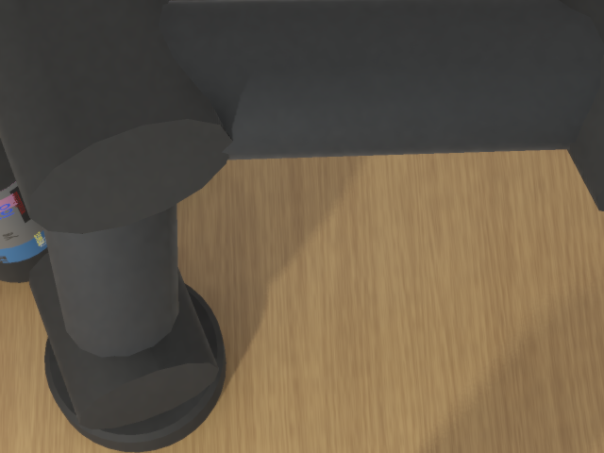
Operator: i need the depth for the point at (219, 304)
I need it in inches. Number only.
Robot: 40.0
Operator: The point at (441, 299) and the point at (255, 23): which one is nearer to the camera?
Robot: point at (255, 23)
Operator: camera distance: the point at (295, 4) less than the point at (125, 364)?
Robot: Yep
